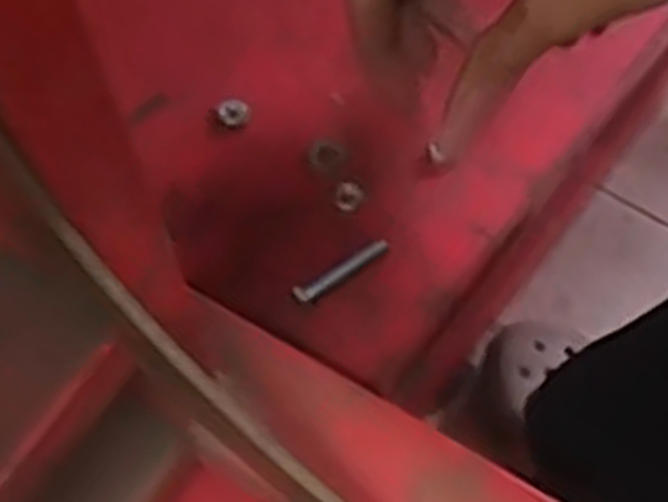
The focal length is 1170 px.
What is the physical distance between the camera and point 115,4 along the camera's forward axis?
0.447m

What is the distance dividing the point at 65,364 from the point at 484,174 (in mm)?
196

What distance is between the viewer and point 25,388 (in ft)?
0.829

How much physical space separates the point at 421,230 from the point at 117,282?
7.22 inches

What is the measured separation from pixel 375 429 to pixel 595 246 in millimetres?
648

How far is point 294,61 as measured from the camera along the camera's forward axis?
1.427 ft

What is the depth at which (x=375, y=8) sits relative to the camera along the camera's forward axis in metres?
0.360

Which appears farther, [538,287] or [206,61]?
[538,287]

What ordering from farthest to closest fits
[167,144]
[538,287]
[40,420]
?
1. [538,287]
2. [167,144]
3. [40,420]

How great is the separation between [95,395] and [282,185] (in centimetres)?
16.1

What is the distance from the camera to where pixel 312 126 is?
0.419 meters

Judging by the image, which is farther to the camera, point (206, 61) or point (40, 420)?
point (206, 61)

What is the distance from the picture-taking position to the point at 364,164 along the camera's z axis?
1.341ft

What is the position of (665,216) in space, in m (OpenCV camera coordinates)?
(0.271, -0.029, 0.952)

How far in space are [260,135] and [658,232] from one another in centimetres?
60.1

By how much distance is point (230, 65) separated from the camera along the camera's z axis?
43.6cm

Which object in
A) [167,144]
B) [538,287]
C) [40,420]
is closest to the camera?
[40,420]

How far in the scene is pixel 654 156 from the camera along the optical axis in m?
0.975

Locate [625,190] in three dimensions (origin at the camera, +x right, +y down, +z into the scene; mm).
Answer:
(242, -50, 965)

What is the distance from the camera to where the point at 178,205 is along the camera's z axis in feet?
1.332

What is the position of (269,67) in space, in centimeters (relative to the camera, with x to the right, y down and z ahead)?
(-2.4, -6.8, 43.5)
